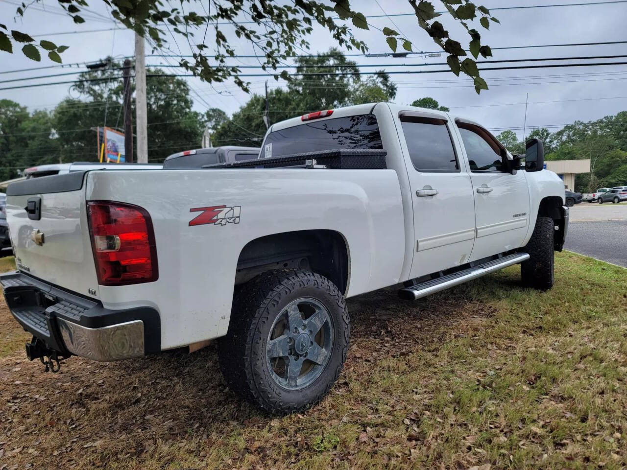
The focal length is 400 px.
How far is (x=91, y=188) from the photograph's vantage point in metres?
1.80

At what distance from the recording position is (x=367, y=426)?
2.36 m

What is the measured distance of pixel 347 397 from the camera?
8.78 ft

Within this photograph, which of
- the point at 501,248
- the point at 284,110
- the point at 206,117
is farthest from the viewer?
the point at 206,117

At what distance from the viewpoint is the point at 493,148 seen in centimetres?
439

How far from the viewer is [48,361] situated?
2.37 meters

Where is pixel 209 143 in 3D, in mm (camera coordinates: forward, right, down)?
(21875, -5638, -4948)

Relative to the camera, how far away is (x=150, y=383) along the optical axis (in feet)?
9.84

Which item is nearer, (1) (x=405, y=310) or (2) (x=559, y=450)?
(2) (x=559, y=450)

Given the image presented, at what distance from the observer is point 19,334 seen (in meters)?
4.18

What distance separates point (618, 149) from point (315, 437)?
8017 cm

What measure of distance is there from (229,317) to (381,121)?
6.57 ft

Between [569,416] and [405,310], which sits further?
[405,310]

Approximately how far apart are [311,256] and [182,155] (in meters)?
6.74

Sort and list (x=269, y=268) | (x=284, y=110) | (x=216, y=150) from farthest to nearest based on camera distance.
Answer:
(x=284, y=110) > (x=216, y=150) > (x=269, y=268)

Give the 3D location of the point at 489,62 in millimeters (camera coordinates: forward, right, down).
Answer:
(15117, 6592, -6445)

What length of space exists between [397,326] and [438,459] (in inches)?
75.5

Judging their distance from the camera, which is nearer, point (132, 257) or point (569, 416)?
point (132, 257)

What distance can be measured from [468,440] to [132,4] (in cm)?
352

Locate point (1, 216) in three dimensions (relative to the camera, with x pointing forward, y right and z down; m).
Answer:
(8.92, -6.90, -0.41)

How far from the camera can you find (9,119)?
5447cm

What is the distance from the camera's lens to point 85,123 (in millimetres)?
44312

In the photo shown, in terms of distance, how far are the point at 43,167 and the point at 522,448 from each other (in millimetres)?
9612
